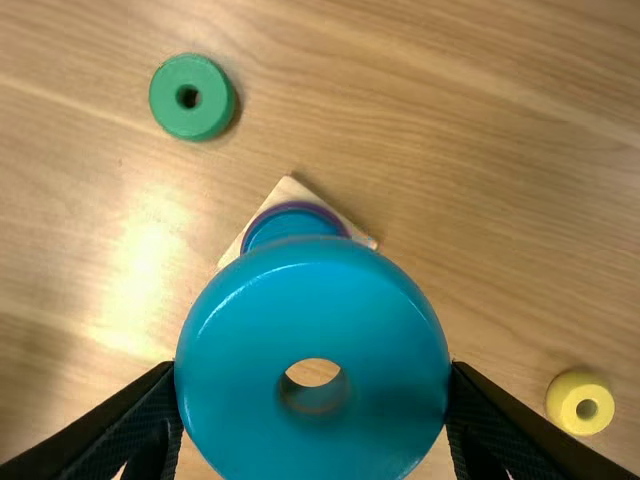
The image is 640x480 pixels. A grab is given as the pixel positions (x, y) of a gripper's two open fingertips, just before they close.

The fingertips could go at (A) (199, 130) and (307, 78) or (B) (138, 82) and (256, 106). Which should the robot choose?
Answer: B

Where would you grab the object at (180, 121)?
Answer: [[162, 145], [230, 59]]

